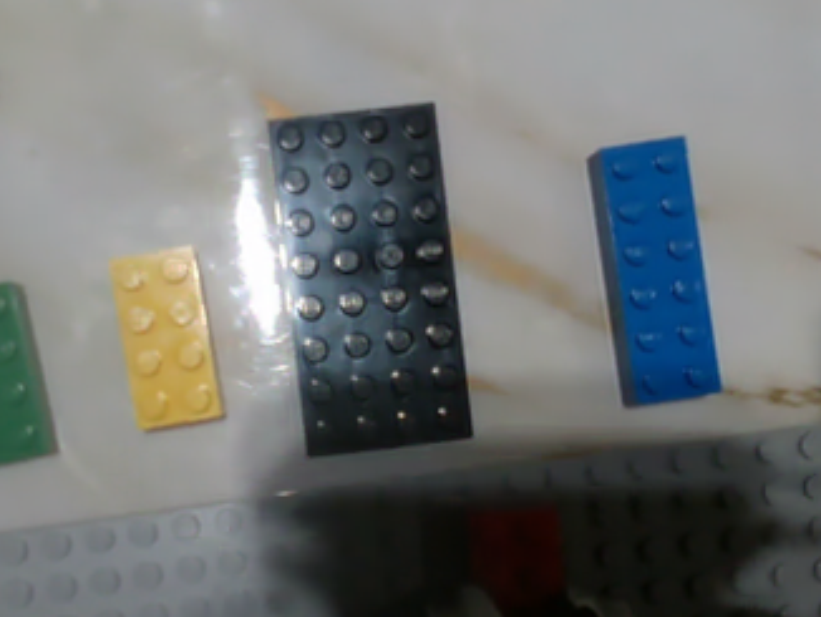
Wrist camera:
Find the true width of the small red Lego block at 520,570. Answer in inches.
0.7 inches

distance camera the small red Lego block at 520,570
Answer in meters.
0.215 meters

